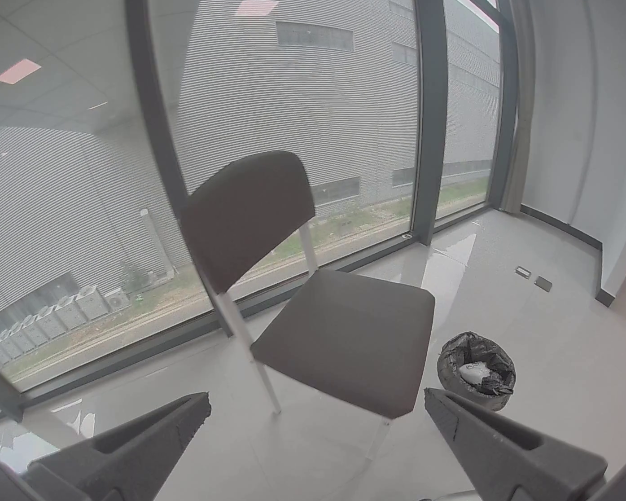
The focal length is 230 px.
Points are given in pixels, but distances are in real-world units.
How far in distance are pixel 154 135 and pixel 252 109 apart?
1.372 feet

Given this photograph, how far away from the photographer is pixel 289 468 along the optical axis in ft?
1.77

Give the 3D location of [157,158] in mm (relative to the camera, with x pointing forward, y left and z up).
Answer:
(660, 504, 315)

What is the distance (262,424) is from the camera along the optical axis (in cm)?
67.3

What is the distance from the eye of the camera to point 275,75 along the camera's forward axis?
34.16 inches

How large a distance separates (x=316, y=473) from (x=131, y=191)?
3.793ft

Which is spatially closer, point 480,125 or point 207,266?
point 207,266

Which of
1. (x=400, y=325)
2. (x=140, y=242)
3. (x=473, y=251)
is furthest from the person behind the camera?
(x=473, y=251)

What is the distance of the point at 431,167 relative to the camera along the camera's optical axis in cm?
143.5

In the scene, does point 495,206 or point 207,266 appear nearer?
point 207,266

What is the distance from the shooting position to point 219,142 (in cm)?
87.1

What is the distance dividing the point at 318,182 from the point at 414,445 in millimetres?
1207

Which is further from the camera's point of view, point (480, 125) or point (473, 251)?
point (480, 125)

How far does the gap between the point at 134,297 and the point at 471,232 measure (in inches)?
95.84

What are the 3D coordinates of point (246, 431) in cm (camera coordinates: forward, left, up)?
(65.3, 23.7, -62.8)

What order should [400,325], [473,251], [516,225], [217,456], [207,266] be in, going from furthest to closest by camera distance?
[516,225], [473,251], [217,456], [400,325], [207,266]

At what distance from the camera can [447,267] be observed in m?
1.42

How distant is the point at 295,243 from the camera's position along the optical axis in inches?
50.30

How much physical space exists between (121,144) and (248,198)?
0.62 m

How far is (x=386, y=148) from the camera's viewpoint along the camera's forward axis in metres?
1.34

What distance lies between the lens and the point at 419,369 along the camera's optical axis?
1.331 ft

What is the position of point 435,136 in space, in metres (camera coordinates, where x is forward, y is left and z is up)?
(1.330, -0.772, 0.742)

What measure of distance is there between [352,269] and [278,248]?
0.50 m
